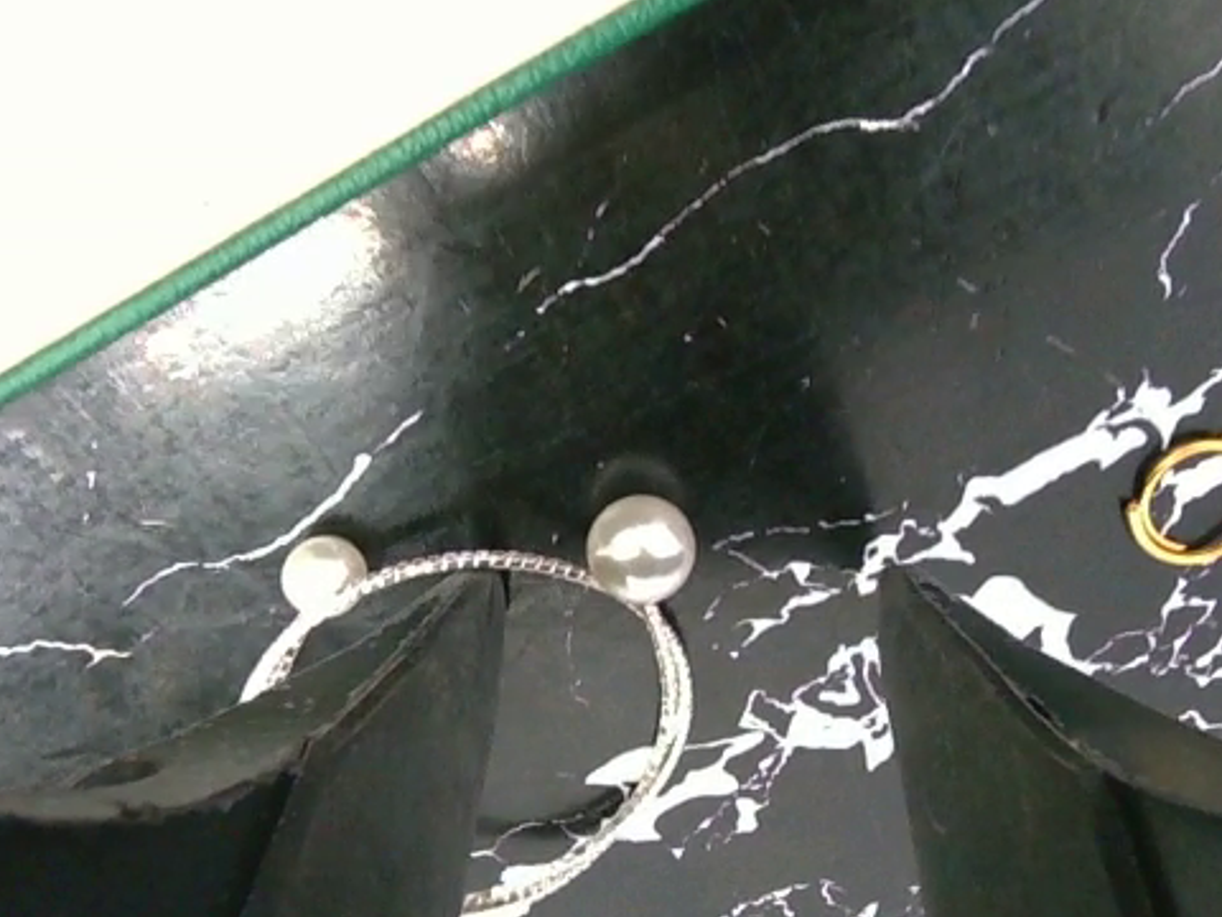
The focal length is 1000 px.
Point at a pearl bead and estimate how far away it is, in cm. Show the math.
Location: (322, 569)
Endpoints: (283, 593), (352, 546)
Apparent span = sqrt((352 - 283)^2 + (593 - 546)^2) = 83 px
True span ≈ 1.2 cm
Distance from the camera = focal length * true span / apparent span = 1000 * 1.2 / 83 = 14.5 cm
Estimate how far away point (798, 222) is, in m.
0.136
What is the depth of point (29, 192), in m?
0.120
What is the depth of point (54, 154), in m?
0.119
